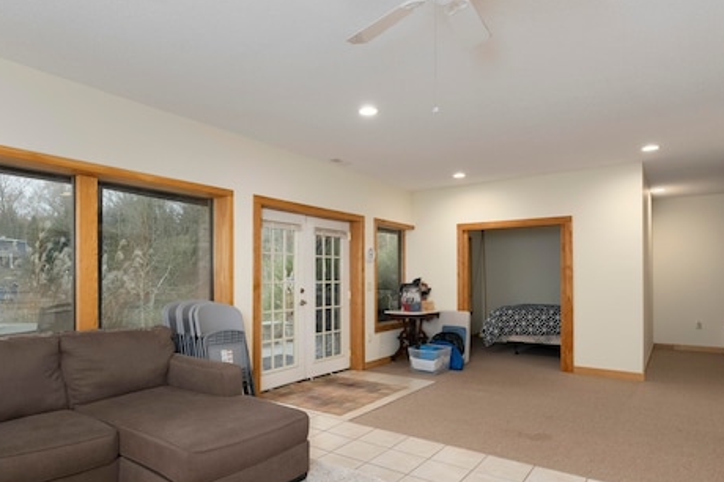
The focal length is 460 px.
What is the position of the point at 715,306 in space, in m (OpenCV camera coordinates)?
(5.71, 1.09, 7.89)

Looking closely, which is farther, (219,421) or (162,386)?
(162,386)

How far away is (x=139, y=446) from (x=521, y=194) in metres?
5.75

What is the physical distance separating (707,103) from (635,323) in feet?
9.14

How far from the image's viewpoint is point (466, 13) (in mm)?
2225

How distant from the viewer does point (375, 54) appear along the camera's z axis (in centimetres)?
300

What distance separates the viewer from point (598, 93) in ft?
12.3

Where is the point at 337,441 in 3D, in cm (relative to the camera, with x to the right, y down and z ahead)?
(-19, 154, 344)

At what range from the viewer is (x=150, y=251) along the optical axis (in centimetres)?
392

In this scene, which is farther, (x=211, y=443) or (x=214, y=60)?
(x=214, y=60)

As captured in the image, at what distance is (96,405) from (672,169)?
6.87 m

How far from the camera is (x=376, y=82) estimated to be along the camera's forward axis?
135 inches

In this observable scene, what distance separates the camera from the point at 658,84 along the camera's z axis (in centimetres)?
358

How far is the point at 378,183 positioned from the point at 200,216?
9.74 feet

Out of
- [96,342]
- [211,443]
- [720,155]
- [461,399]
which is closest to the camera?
[211,443]

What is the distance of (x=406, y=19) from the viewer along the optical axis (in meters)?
2.62

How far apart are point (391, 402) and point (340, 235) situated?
242 cm

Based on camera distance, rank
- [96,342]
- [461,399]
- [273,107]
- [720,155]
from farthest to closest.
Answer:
[720,155], [461,399], [273,107], [96,342]

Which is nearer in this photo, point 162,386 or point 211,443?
point 211,443

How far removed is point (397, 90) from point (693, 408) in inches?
162

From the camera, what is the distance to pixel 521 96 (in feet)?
12.3

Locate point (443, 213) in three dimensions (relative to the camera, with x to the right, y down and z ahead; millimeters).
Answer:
(1209, -398, 7202)

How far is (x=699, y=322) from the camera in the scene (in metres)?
8.00
